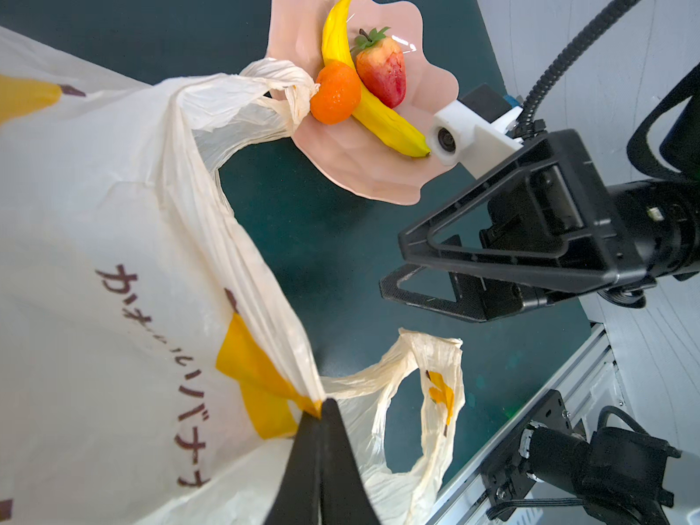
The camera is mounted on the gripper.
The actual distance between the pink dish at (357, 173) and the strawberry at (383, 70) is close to 4.4 inches.
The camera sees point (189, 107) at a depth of 3.6 inches.
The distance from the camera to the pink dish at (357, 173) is 13.2 inches.
